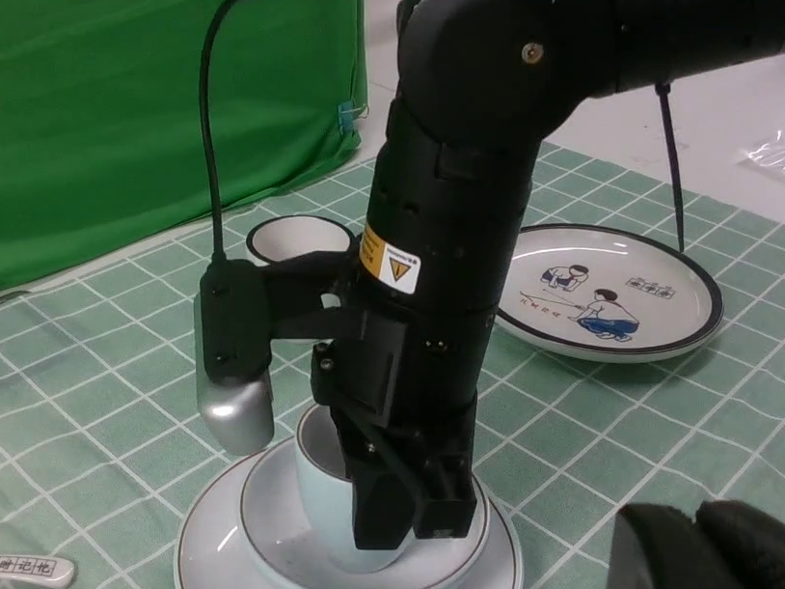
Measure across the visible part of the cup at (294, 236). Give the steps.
Physical span ≈ 7.3 cm
Opposite edges: (246, 245), (345, 227)
Span in pixels = √((345 − 246)² + (245 − 227)²) = 101 px
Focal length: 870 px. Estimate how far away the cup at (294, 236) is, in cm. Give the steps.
Distance from the camera = focal length × physical span ÷ span in pixels = 870 × 7.3 ÷ 101 = 62.9 cm
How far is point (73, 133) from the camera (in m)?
0.68
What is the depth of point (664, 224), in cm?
81.2
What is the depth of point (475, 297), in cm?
32.0
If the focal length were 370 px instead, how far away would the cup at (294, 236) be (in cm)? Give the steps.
Distance from the camera = focal length × physical span ÷ span in pixels = 370 × 7.3 ÷ 101 = 26.7 cm
